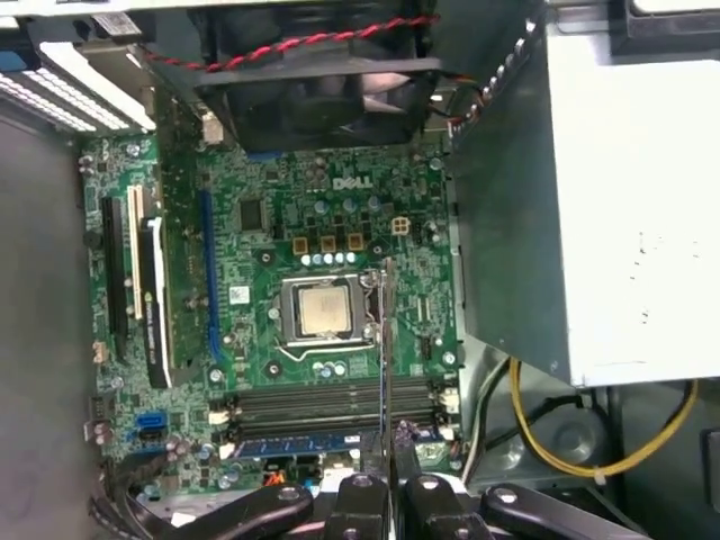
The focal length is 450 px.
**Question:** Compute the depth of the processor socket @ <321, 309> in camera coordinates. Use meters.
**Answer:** 0.296 meters

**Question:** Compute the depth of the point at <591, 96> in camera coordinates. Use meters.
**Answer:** 0.162 meters

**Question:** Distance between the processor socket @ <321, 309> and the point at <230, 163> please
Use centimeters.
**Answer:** 11.6 centimeters

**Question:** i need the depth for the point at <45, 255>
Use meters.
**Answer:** 0.263 meters

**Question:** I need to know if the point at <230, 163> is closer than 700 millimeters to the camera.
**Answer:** yes

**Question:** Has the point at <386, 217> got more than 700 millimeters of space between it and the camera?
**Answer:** no

